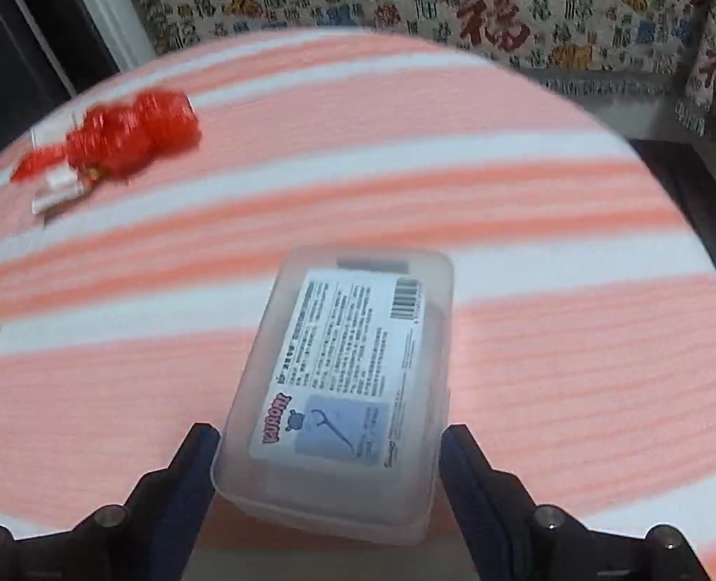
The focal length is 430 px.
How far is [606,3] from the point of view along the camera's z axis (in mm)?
485

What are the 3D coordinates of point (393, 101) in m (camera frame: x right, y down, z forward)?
(0.024, -0.124, 0.265)

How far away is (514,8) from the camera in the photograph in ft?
1.732

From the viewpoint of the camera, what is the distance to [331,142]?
24.6 centimetres

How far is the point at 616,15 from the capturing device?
498 millimetres

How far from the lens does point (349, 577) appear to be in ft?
0.390

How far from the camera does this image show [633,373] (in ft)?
0.476

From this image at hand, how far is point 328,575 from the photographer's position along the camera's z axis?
12.0 cm

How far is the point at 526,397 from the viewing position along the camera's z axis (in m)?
0.147

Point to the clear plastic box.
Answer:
(343, 384)

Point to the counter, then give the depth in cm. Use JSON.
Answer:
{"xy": [547, 321], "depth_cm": 16.3}

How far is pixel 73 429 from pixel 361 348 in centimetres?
14.2

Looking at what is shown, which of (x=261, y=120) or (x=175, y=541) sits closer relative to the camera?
(x=175, y=541)

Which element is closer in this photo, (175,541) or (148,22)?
(175,541)

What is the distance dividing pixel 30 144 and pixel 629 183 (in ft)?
1.756

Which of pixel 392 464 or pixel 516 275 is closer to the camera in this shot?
pixel 392 464

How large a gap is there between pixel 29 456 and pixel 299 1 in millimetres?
644

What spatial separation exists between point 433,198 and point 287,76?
180 millimetres

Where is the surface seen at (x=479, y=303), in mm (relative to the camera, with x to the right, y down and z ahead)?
(49, 5, 172)
